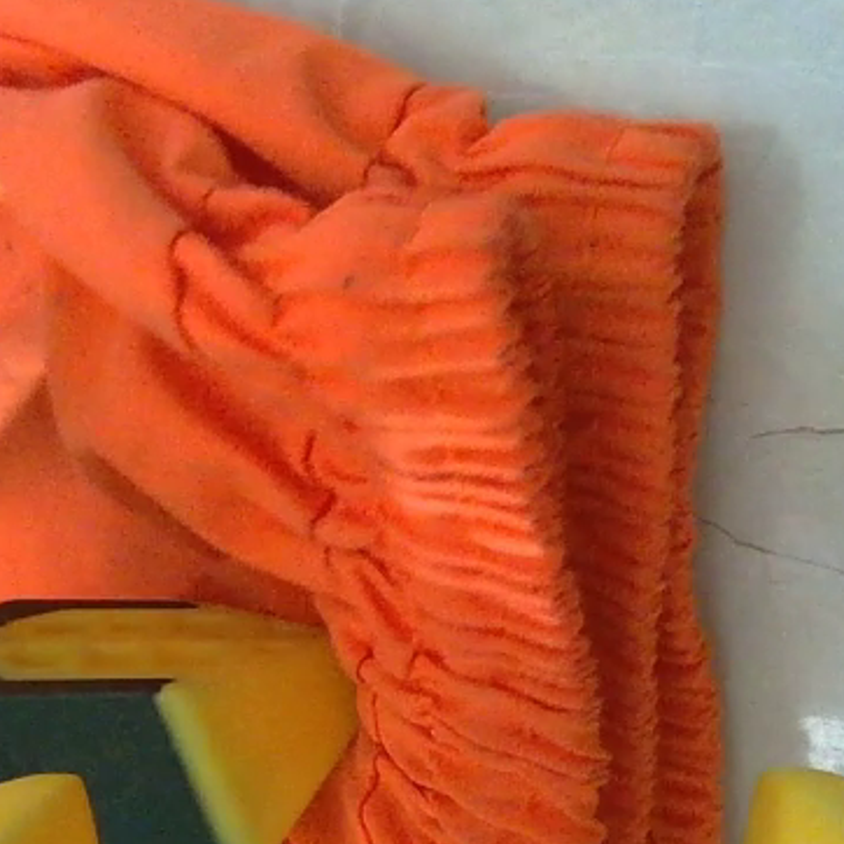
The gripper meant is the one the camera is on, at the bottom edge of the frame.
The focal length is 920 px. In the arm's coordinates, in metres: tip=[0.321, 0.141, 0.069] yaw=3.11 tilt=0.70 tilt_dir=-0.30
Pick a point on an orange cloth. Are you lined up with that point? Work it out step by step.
Orange cloth: pixel (234, 322)
Where the gripper would land if it went straight down: (575, 693)
Offset right in the image ≈ -0.050 m
Offset up in the image ≈ 0.044 m
Image right, in the arm's axes = (cos(yaw), sin(yaw)) = (cos(3.11), sin(3.11)) = (-1.000, 0.032)
Image up, in the arm's axes = (-sin(yaw), cos(yaw)) = (-0.032, -1.000)
Move = offset right × image right + offset up × image up = -0.050 × (-1.000, 0.032) + 0.044 × (-0.032, -1.000) = (0.049, -0.046) m
Target = tip + move = (0.321, 0.141) + (0.049, -0.046) = (0.370, 0.095) m
Distance to move = √(0.049² + (-0.046)²) = 0.067 m
Lined up (within 0.02 m)? 0.067 ≥ 0.02, so no
